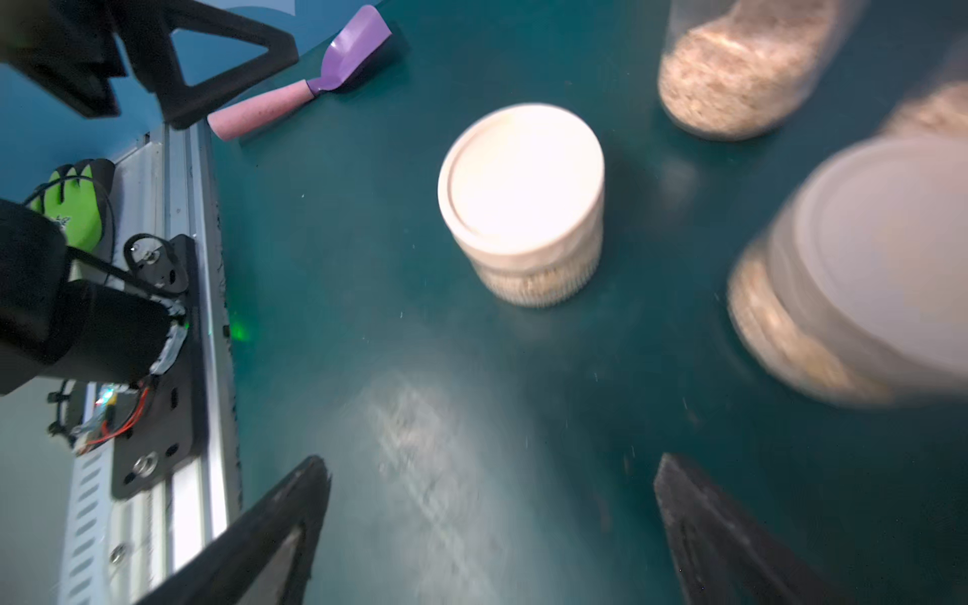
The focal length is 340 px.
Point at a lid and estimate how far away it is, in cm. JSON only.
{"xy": [522, 173], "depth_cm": 16.3}
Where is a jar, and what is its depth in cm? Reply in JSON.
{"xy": [848, 288], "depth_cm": 11.1}
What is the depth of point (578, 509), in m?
0.168
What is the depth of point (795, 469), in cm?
15.2
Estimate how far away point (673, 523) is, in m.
0.089
